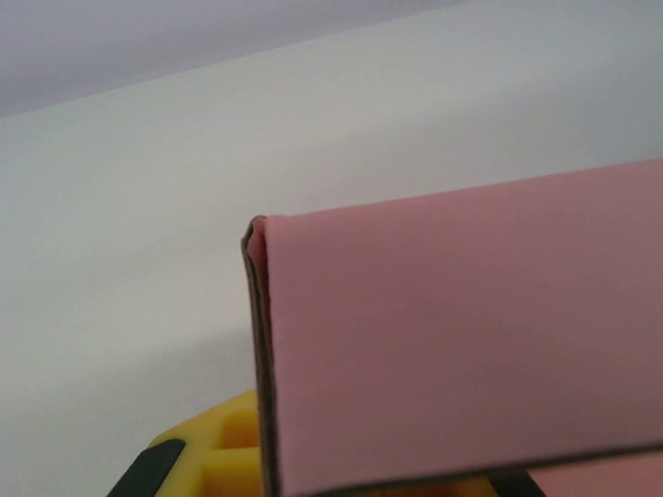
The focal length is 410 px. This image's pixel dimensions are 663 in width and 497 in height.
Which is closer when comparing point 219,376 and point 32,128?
point 219,376

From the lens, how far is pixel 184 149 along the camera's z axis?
0.909 ft

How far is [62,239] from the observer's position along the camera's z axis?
22.4 centimetres

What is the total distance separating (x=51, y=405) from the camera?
150 mm

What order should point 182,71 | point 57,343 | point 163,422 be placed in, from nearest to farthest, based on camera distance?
1. point 163,422
2. point 57,343
3. point 182,71

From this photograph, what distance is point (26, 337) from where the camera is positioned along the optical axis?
17.6 cm

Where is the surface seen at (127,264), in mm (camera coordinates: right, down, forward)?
(-99, 8, 201)

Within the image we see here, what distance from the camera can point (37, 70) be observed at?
430mm

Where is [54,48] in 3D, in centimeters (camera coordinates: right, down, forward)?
(-29.0, -21.3, 42.7)

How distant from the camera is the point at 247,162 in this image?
25.3 centimetres

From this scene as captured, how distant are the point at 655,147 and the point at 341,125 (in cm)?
17.3

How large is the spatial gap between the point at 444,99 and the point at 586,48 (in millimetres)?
126

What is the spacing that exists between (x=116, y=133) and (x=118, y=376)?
22.6 cm

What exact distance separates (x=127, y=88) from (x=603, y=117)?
38.5 centimetres

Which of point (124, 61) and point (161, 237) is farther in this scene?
point (124, 61)

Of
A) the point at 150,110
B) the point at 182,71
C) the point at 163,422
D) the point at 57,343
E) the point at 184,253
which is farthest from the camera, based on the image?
the point at 182,71

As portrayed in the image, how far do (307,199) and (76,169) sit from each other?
0.588 feet

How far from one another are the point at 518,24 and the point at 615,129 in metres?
0.184

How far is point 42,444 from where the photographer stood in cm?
14.0

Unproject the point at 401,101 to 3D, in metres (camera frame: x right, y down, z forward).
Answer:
(0.051, -0.101, 0.279)

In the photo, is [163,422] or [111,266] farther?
[111,266]

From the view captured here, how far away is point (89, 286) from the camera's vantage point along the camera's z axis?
7.62 inches

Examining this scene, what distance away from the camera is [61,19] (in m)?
0.417
